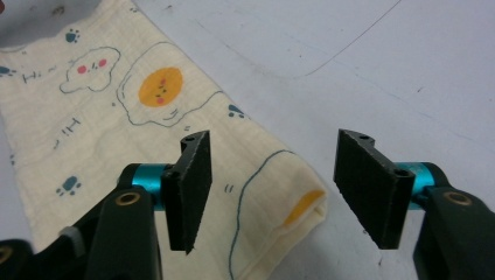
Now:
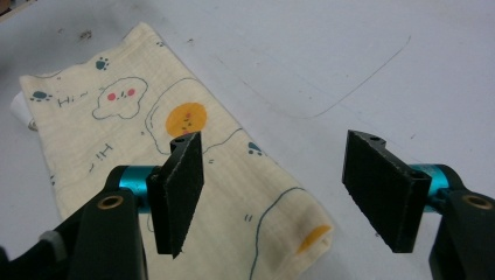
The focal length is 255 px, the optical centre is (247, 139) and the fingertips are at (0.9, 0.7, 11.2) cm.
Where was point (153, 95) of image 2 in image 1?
[126, 63]
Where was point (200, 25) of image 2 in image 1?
out of view
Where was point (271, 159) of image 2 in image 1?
[255, 121]
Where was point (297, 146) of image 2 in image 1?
[285, 107]
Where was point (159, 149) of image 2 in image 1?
[131, 120]
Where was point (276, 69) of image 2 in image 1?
[261, 28]
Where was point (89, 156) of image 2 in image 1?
[54, 133]
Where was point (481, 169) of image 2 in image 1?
out of view
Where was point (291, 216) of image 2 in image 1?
[277, 183]
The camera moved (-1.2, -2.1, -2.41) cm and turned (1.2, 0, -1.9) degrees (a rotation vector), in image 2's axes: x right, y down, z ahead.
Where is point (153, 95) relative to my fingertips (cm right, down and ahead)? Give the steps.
In image 1: (126, 63)
Lens distortion: small
Without the rotation = (126, 63) rotated by (-1.2, 0, 1.9) degrees = (129, 65)
Parallax in y = 65 - 95 = -30 px
Pixels from centre = 65 - 139 = -74 px
Depth = (focal length * move down - pixels from centre * move ahead) / parallax = (255 * (-2.1) - (-74) * (-2.41)) / (-30) = (-535.5 - 178.34) / (-30) = -713.84 / (-30) = 23.8 cm
Right of the camera = (x - centre x) * depth / focal length = (153 - 247) * 23.8 / 255 = -8.8 cm
Down from the camera = (y - centre y) * depth / focal length = (95 - 139) * 23.8 / 255 = -4.1 cm
Offset = (right, down, depth) - fingertips = (-8.8, -4.1, 23.8) - (0.9, 0.7, 11.2) = (-9.7, -4.8, 12.6) cm
Between the fingers? no
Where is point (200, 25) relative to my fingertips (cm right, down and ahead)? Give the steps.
In image 1: out of view, so can't triangulate
Depth ~ 28.5 cm
Right of the camera ~ -5.3 cm
Down from the camera ~ -12.9 cm
Offset = (right, down, depth) - fingertips = (-5.3, -12.9, 28.5) - (0.9, 0.7, 11.2) = (-6.2, -13.6, 17.3) cm
Between the fingers? no
